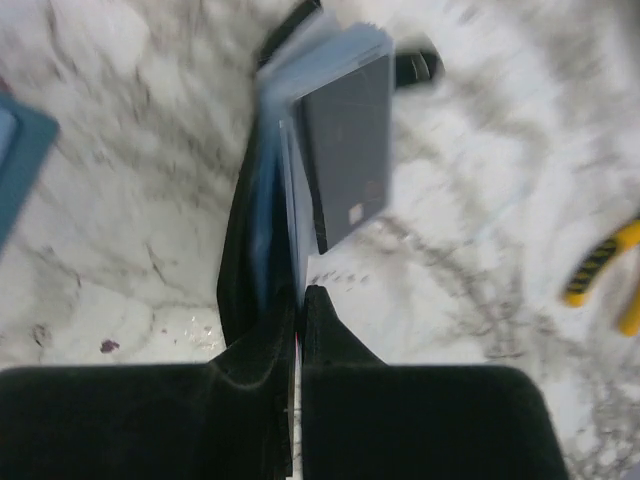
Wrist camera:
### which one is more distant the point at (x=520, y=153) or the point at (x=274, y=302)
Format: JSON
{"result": "point at (x=520, y=153)"}

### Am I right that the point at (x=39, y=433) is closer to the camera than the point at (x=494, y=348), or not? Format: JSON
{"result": true}

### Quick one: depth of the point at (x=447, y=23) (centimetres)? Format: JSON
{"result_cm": 22}

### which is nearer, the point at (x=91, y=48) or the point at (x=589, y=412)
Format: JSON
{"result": "point at (x=91, y=48)"}

